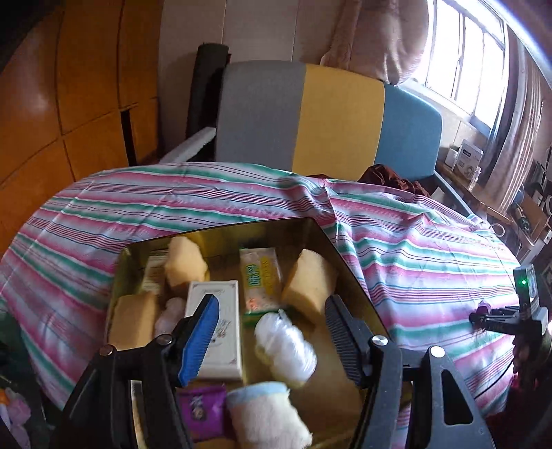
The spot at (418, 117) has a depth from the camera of 28.0 inches.
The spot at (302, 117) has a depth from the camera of 31.5 inches.
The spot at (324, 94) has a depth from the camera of 29.0 inches.
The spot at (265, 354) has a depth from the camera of 7.4 inches.
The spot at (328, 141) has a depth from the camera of 33.0 inches.
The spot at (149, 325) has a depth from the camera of 6.7 inches.
